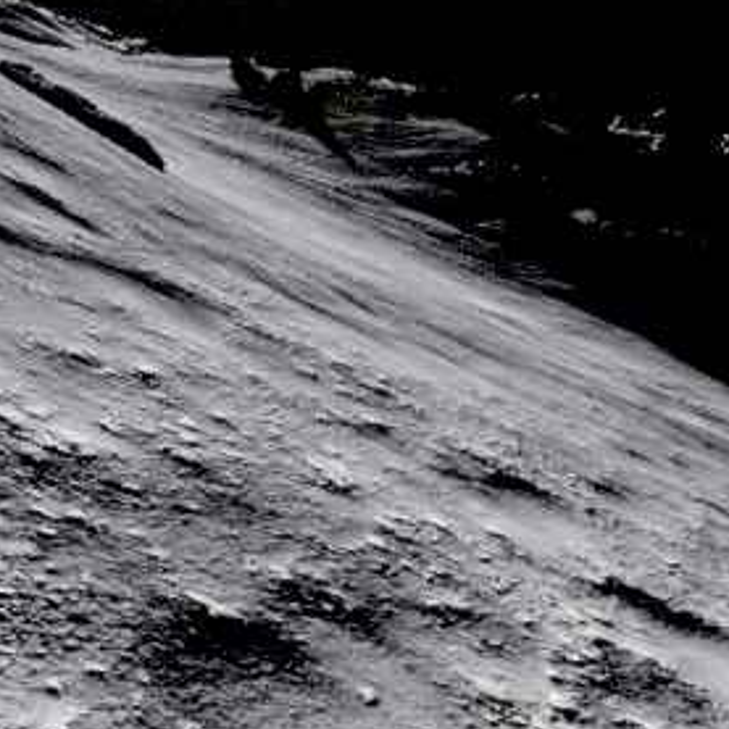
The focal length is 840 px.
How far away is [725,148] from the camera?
6071 centimetres

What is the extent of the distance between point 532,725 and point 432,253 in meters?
25.6

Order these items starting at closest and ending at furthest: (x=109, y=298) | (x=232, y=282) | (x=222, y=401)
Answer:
(x=222, y=401) < (x=109, y=298) < (x=232, y=282)

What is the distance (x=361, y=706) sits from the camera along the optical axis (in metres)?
1.94

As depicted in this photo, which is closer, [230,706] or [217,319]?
[230,706]

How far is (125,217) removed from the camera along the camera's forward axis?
6.14 metres

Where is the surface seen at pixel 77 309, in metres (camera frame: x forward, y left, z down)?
(3.55, 1.19, -0.25)

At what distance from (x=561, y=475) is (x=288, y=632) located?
358 cm

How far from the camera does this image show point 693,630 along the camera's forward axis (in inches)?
141

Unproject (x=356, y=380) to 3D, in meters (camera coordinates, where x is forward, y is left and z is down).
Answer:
(4.96, 0.04, 0.07)

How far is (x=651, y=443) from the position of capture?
992cm

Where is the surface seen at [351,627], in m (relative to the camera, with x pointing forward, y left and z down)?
(2.23, 0.03, 0.65)

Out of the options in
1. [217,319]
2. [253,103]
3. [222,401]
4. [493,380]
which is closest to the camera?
[222,401]

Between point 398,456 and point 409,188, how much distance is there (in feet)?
116

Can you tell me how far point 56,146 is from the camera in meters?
6.84

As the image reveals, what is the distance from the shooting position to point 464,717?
2.11 metres

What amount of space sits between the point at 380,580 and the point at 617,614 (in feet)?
4.04

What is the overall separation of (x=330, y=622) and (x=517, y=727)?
0.52 meters

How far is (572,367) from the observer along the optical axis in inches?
628

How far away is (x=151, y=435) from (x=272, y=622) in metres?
0.87

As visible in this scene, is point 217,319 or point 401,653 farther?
point 217,319

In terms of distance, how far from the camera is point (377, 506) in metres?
3.12

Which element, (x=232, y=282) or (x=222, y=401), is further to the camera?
(x=232, y=282)
